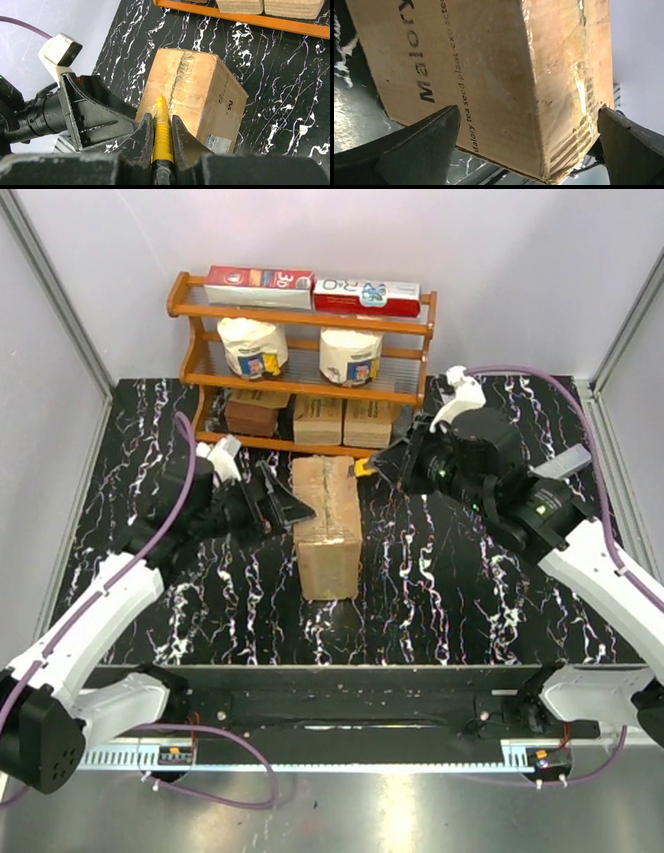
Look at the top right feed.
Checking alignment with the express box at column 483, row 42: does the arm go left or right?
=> Left.
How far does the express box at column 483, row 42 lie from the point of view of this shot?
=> 0.14m.
